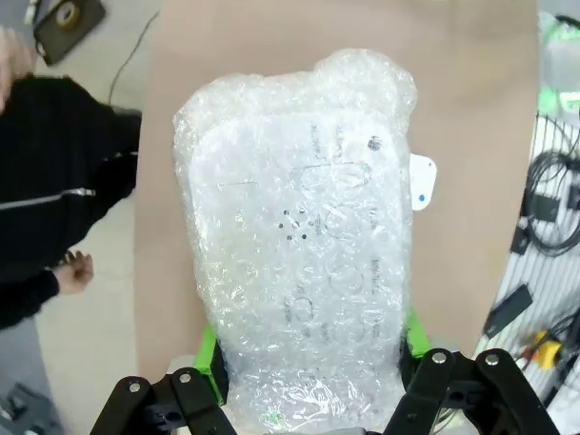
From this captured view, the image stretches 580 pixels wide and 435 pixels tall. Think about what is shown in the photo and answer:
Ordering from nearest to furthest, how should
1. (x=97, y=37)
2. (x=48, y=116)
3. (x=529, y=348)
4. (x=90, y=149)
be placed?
(x=48, y=116) < (x=90, y=149) < (x=529, y=348) < (x=97, y=37)

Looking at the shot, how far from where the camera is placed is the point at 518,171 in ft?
1.53

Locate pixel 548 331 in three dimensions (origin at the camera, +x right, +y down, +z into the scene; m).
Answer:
(0.648, 0.286, 0.657)

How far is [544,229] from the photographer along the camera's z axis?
0.63 m

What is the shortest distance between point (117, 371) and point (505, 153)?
6.030 ft

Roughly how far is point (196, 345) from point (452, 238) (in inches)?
17.43

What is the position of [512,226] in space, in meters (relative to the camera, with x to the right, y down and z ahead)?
(0.367, 0.014, 0.486)

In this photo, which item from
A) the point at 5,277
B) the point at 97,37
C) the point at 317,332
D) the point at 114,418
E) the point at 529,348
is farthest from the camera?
the point at 97,37

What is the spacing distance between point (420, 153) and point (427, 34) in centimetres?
17.8

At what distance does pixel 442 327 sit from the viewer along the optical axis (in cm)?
52.4

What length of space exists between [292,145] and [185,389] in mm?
80

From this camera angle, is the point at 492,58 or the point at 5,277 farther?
the point at 492,58

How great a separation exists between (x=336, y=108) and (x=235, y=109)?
3.0 cm

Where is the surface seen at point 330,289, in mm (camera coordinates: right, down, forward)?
(13, 23, 109)

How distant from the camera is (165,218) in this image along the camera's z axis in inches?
18.92

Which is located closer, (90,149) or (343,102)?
(343,102)

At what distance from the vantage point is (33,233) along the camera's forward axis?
1.272ft

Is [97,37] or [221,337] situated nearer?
[221,337]

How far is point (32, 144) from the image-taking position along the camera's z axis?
36.1cm

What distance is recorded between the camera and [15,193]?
0.34m

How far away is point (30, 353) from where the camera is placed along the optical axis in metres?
1.49

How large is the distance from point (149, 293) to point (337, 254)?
1.570 ft

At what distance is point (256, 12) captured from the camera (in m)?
0.42
